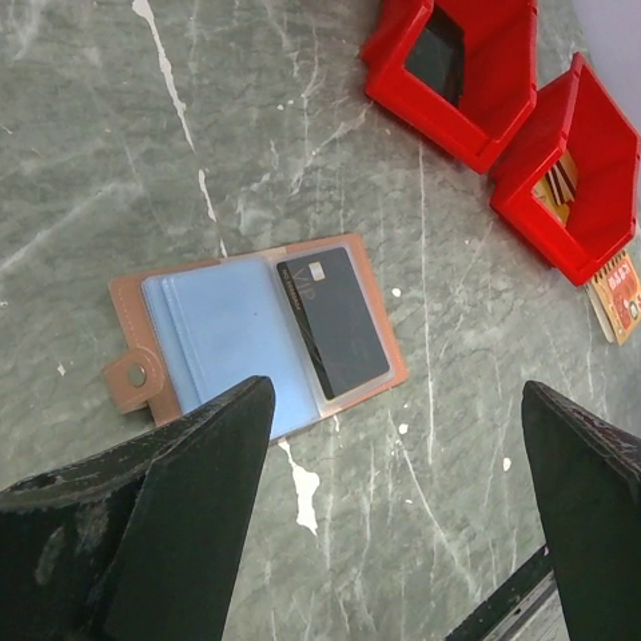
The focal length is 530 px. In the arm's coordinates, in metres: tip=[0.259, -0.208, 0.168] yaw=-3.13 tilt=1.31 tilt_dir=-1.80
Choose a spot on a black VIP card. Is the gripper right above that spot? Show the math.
Black VIP card: pixel (319, 281)
Spot straight below the gripper: (205, 442)
Error right in the picture ~ 0.052 m
Error up in the picture ~ 0.099 m
Picture right, in the arm's axes = (cos(yaw), sin(yaw)) = (cos(-3.13), sin(-3.13)) = (-1.000, -0.012)
Picture up, in the arm's axes = (-sin(yaw), cos(yaw)) = (0.012, -1.000)
Move = error right * picture right + error up * picture up = 0.052 * (-1.000, -0.012) + 0.099 * (0.012, -1.000) = (-0.051, -0.100) m
Goal = tip + move = (0.259, -0.208) + (-0.051, -0.100) = (0.208, -0.308) m
Distance to move = sqrt((-0.051)**2 + (-0.100)**2) = 0.112 m
Lined up (within 0.02 m)? 0.112 >= 0.02, so no
